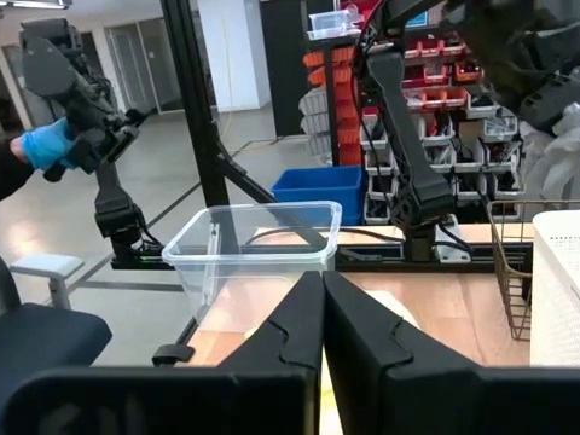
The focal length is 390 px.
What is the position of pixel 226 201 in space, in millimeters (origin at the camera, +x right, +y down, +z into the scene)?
(-119, -30, 724)

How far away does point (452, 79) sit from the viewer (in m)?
2.064

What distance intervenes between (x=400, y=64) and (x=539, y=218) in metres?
0.391

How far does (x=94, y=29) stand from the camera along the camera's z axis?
16.442ft

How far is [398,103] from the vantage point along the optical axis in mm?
666

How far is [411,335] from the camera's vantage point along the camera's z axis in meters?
0.067

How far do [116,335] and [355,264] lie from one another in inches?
66.90

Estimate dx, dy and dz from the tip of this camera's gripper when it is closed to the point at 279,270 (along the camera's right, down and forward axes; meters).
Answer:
(-0.023, 0.053, 0.427)

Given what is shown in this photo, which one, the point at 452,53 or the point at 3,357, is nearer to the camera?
the point at 3,357

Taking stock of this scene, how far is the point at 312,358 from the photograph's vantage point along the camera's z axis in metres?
0.061

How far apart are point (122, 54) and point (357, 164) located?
410.8cm

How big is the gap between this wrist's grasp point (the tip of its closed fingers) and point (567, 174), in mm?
496

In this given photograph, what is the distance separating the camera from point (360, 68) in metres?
0.679

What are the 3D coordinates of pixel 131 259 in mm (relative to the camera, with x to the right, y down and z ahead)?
(-344, 90, 833)

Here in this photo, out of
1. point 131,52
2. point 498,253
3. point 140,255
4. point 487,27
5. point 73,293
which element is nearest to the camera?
point 487,27

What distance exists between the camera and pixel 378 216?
2458 mm

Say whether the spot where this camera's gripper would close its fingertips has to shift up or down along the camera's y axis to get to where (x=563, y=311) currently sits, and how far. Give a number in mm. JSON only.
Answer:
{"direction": "down", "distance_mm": 59}

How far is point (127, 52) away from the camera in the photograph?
518.2 centimetres

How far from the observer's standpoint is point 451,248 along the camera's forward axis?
0.715m

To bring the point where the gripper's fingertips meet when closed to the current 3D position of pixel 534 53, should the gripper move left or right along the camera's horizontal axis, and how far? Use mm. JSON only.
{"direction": "right", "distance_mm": 273}

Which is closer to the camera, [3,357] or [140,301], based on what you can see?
[3,357]

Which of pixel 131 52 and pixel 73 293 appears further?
pixel 131 52

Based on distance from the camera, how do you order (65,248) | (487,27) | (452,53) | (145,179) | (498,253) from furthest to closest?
(145,179), (65,248), (452,53), (498,253), (487,27)

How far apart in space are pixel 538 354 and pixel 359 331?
0.433 meters

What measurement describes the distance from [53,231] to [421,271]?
3.384 m

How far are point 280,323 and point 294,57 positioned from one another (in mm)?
4891

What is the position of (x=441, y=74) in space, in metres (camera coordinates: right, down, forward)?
(0.804, -0.761, 2.091)
